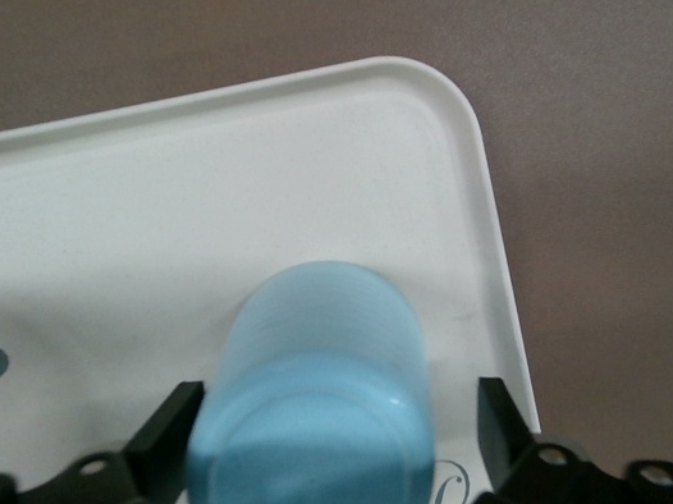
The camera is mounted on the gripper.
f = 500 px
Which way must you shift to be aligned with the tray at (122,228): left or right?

From the hand's current position, the tray at (122,228) is to the left.

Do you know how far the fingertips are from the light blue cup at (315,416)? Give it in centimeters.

The light blue cup at (315,416) lies roughly 5.5cm from the fingertips.

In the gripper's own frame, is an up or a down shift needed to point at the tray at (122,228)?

For pointing at the tray at (122,228), the required vertical shift in the gripper frame is up.

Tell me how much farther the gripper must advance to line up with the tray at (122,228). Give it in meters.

For the fingertips to be even with the tray at (122,228), the arm must advance 0.022m.

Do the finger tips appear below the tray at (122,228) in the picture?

Yes.

